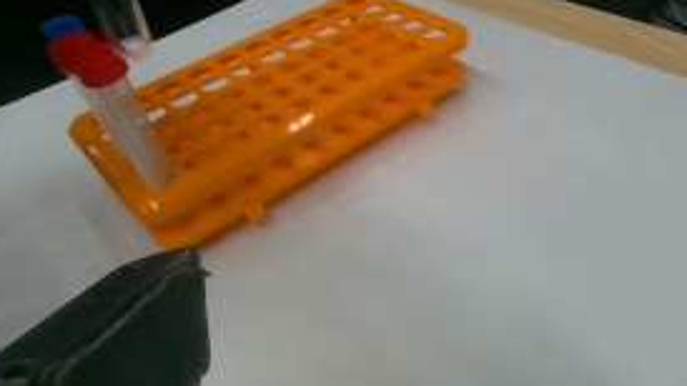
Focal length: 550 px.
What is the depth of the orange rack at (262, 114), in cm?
34.1
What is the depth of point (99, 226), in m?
0.34
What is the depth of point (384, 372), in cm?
25.1
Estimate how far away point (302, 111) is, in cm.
32.3
